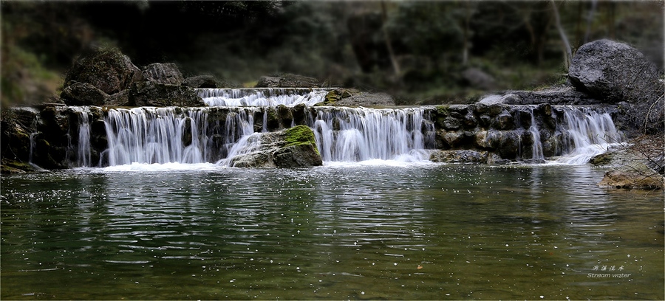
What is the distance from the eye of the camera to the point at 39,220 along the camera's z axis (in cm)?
883

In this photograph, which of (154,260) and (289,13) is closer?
(154,260)

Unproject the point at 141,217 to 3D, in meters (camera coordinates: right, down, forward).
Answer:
(-2.71, 0.95, 9.04)

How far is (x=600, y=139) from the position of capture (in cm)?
2475

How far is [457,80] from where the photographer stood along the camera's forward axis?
32656 mm

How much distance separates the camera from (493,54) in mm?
35562

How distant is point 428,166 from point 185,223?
12753 mm

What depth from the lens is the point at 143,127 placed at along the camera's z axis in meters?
22.1

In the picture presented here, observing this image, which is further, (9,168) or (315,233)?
(9,168)

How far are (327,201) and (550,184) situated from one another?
5.82 metres

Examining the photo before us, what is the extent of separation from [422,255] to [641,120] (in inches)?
402

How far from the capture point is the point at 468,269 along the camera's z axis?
5.79 metres

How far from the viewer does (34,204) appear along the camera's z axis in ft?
34.9

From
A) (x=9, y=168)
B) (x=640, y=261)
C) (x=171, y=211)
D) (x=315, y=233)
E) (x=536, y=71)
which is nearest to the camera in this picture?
(x=640, y=261)

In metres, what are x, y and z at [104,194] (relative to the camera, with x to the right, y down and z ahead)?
(-4.32, 0.83, 12.09)

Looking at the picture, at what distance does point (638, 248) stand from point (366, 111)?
710 inches

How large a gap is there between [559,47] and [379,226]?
33.4 meters

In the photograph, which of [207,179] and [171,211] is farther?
[207,179]

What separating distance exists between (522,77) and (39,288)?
3243 centimetres

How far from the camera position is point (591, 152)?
2325 cm

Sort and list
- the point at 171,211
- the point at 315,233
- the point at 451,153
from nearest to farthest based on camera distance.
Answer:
the point at 315,233 → the point at 171,211 → the point at 451,153

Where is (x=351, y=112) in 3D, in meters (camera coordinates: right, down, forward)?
(0.71, -1.44, 24.06)

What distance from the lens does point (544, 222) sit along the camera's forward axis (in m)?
8.41
